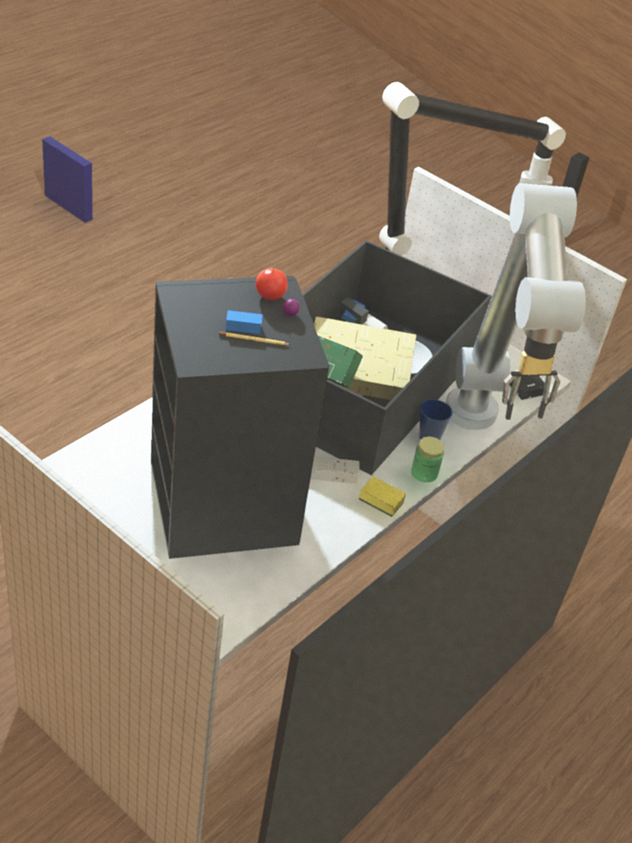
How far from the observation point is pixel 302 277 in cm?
502.8

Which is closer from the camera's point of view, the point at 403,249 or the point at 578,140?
the point at 403,249

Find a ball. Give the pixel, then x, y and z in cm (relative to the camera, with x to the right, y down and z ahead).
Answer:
(291,307), at (-5.0, -23.7, 236.0)

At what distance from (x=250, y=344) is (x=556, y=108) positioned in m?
4.02

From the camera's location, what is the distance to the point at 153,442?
271.5cm

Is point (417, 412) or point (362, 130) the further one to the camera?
point (362, 130)

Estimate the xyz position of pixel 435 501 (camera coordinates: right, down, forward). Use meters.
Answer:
(0.420, 0.281, 3.981)

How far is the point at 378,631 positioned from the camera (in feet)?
7.74

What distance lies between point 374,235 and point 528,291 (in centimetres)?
304.0

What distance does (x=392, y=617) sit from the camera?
7.823ft

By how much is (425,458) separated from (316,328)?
49.2cm

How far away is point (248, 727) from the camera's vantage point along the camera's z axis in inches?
130.75

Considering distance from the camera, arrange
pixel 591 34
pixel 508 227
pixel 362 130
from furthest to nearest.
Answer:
pixel 362 130
pixel 591 34
pixel 508 227

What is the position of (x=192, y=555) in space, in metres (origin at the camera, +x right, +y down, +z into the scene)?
(-0.278, 0.302, 2.566)

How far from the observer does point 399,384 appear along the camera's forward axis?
2910 millimetres

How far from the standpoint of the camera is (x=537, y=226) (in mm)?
2456

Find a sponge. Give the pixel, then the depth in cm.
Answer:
(382, 496), 273.1 cm

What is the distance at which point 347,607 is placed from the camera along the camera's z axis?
2180 mm

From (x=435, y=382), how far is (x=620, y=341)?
2.25 metres
